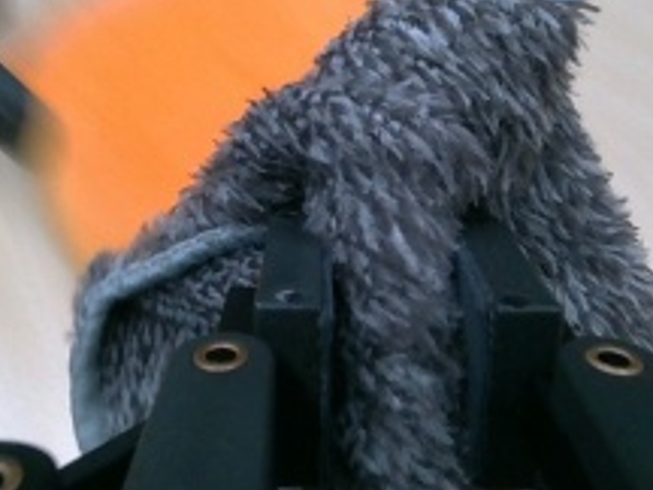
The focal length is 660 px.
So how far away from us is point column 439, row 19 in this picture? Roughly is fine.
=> 8 centimeters
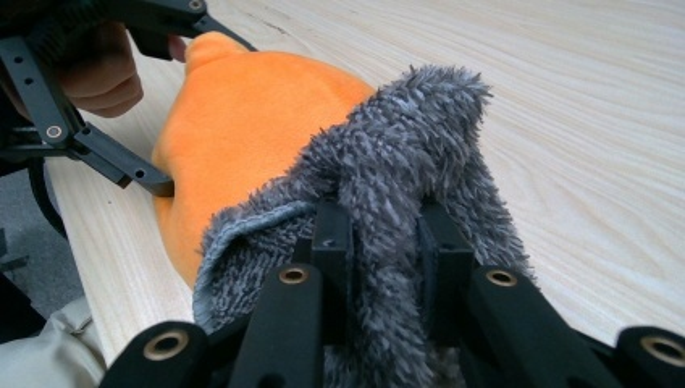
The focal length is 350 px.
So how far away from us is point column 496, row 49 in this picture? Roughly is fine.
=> 30 centimeters
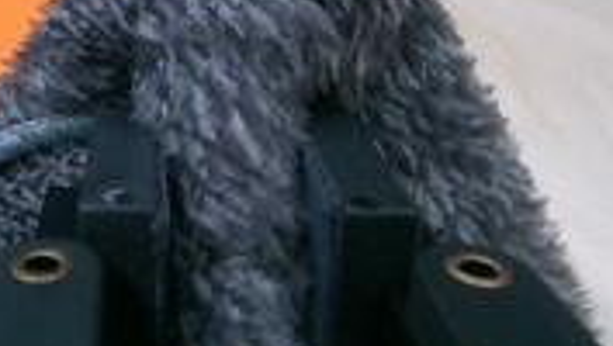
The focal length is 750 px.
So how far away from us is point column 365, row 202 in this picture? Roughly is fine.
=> 7 centimeters
